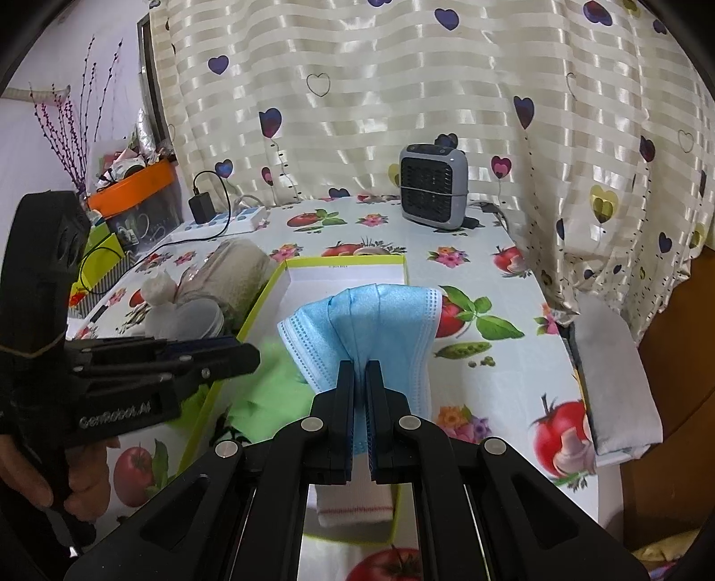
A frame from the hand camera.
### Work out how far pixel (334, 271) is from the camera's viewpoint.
It's roughly 335 millimetres from the lens.

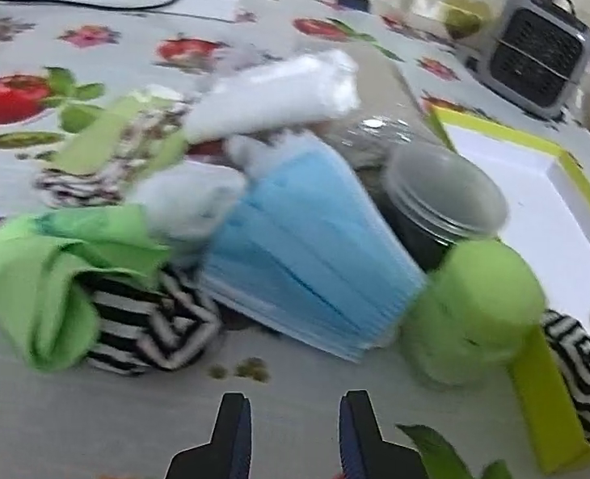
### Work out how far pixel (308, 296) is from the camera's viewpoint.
It's roughly 211 millimetres from the lens.

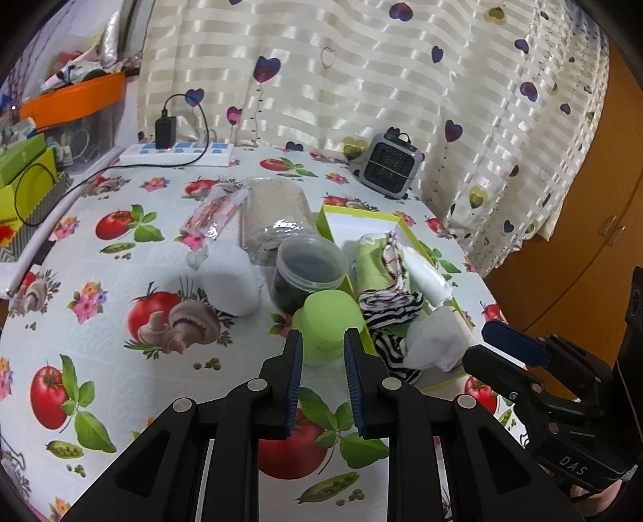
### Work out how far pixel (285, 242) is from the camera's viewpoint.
It's roughly 240 millimetres from the lens.

